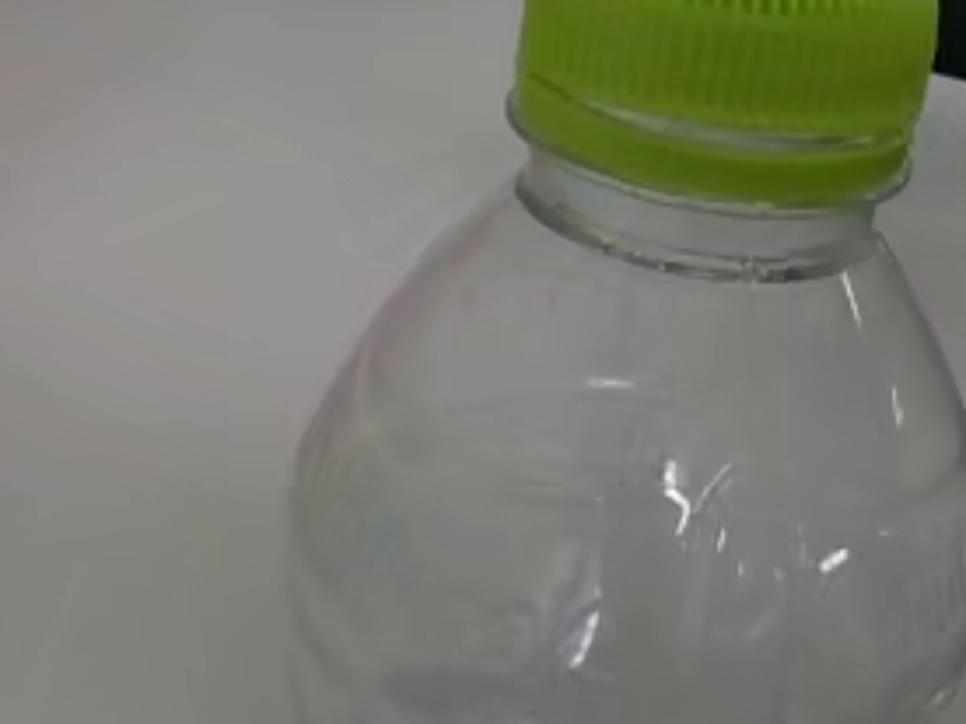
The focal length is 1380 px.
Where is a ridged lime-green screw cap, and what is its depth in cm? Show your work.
Position in the image: (656, 47)
Edges: (527, 23), (920, 88)
Span in the image = √((920 − 527)² + (88 − 23)²) = 398 px
Real span ≈ 3.0 cm
Distance = focal length × real span ÷ span in the image = 1380 × 3.0 ÷ 398 = 10.4 cm
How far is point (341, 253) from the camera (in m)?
0.50
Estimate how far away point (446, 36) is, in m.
0.71
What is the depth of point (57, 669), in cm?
31.0
